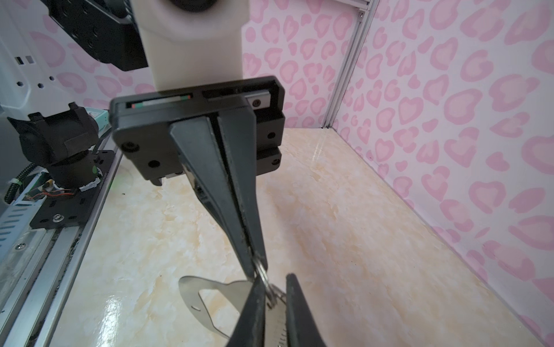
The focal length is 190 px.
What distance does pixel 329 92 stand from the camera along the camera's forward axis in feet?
2.628

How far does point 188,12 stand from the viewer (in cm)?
7.1

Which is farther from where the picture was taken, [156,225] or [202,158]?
[156,225]

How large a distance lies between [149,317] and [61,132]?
290 mm

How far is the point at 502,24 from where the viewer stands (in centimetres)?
38.1

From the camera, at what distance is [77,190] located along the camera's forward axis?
0.360m

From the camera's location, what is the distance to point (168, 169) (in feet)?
0.428

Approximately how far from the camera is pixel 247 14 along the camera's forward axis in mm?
79

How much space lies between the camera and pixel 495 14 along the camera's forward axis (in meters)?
0.390

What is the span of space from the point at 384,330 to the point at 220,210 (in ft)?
1.164

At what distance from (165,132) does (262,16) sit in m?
0.644

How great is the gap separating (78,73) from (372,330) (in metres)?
0.881

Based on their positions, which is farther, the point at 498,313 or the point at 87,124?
the point at 498,313

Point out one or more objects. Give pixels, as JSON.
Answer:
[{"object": "single keyring", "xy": [264, 278]}]

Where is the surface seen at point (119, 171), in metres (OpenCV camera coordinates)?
(-0.351, -0.005, 0.434)

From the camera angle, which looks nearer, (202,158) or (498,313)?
(202,158)

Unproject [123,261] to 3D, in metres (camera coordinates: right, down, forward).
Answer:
(-0.238, 0.128, 0.304)

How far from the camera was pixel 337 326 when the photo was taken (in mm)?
292
